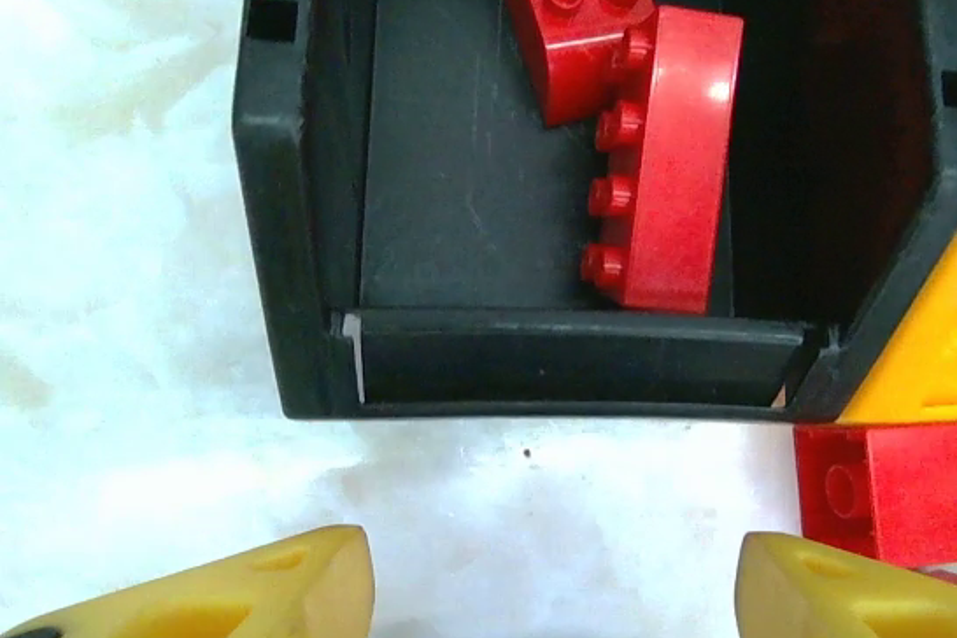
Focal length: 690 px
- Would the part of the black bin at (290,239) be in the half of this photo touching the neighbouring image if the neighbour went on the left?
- yes
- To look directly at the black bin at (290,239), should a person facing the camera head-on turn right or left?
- right
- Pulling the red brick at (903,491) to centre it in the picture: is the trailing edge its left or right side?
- right
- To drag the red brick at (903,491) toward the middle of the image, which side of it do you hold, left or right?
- left
